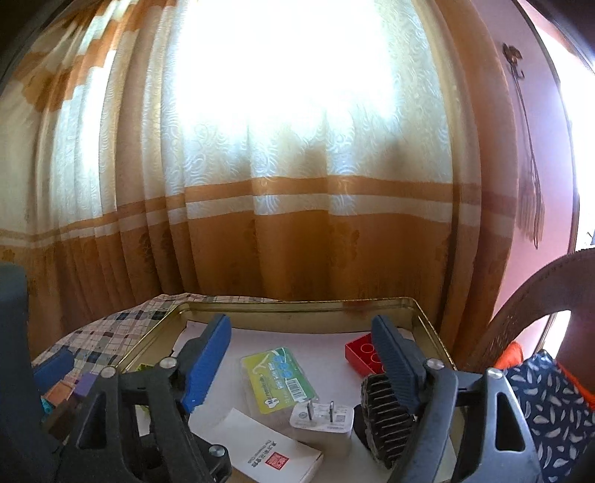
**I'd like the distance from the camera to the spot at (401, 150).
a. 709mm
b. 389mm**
b

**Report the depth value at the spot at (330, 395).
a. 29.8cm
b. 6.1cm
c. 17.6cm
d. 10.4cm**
c

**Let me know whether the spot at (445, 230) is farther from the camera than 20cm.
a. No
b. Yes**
b

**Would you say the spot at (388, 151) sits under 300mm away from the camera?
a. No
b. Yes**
a

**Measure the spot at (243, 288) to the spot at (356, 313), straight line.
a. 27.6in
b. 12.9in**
b

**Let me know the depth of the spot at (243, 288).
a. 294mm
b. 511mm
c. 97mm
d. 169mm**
b

